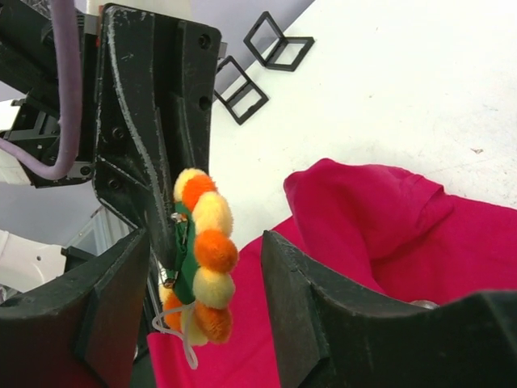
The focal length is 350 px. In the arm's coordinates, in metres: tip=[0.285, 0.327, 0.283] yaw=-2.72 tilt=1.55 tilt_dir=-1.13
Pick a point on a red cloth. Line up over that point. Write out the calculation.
Red cloth: pixel (431, 246)
Spot straight below the gripper: (204, 236)
Offset right in the image ~ 0.071 m
Offset up in the image ~ 0.091 m (measured in the arm's xy plane; from this camera angle, the point appears below the landing spot)
Image right, in the arm's axes = (cos(yaw), sin(yaw)) = (cos(-2.72), sin(-2.72)) = (-0.912, -0.409)
Image up, in the arm's axes = (-sin(yaw), cos(yaw)) = (0.409, -0.912)
Move = offset right * image right + offset up * image up = 0.071 * (-0.912, -0.409) + 0.091 * (0.409, -0.912) = (-0.028, -0.112) m
Goal = tip + move = (0.285, 0.327) + (-0.028, -0.112) = (0.257, 0.215) m
Length of the move = sqrt((-0.028)**2 + (-0.112)**2) = 0.115 m
Lined up before moving (within 0.02 m)? 0.115 >= 0.02, so no
